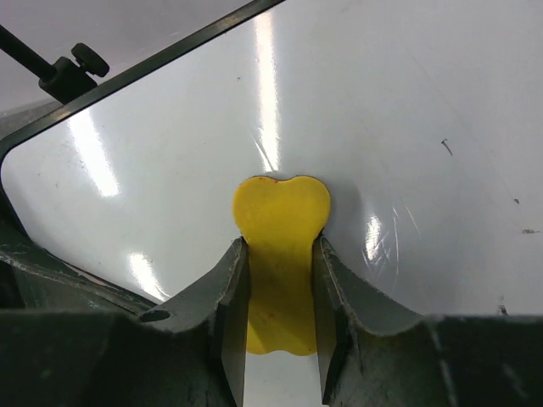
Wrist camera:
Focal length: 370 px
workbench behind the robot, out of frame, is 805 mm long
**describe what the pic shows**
Dark gripper fingers are pinching a yellow bone-shaped object in front of a shiny, scuffed whitish surface with a black edge.

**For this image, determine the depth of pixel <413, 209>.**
6.3 inches

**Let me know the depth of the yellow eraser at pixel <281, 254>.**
5.3 inches

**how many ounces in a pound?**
16 ounces

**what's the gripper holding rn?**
a yellow bone-shaped object

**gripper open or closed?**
It's closed around an object, with the fingers not fully together.

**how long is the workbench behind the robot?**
The workbench is 805 mm long.

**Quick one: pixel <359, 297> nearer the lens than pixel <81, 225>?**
yes

